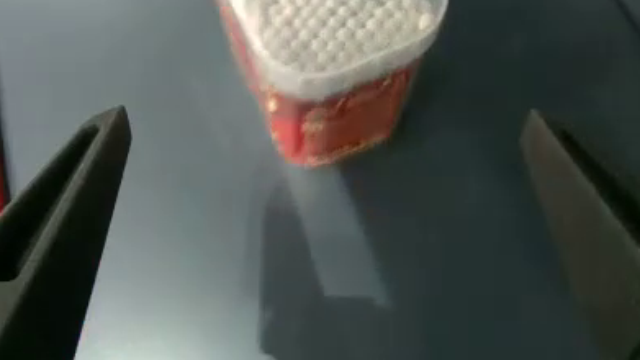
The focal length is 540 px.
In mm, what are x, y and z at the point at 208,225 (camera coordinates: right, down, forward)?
(-46, 19, 220)

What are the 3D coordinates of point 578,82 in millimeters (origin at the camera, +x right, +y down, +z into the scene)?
(115, -44, 244)

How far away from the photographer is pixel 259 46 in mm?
163

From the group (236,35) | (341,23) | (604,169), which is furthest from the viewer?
(236,35)

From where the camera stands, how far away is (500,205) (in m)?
0.23

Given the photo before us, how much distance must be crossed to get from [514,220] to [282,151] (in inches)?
3.88

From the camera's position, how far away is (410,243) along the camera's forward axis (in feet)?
0.72

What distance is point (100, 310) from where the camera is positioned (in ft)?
0.69

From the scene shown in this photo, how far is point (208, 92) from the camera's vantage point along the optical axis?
23.9cm

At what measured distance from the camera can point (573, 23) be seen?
25.4 cm

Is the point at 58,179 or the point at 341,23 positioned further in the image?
the point at 341,23

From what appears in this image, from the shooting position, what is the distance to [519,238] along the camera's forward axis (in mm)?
221

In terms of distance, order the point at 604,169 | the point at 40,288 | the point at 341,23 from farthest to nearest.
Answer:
the point at 341,23, the point at 604,169, the point at 40,288

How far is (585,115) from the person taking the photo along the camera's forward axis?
9.39 inches

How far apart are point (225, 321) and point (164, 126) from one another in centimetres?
8.8

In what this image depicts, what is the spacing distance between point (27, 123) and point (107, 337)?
104 millimetres

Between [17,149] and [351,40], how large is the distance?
0.532 feet

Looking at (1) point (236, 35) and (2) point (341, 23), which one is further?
(1) point (236, 35)

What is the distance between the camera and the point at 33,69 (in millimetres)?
242

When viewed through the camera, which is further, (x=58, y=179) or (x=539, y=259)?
(x=539, y=259)

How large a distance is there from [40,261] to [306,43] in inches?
4.18

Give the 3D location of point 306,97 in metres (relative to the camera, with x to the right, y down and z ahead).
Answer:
(-0.004, -0.025, 0.163)

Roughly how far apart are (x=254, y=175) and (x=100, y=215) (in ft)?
0.41
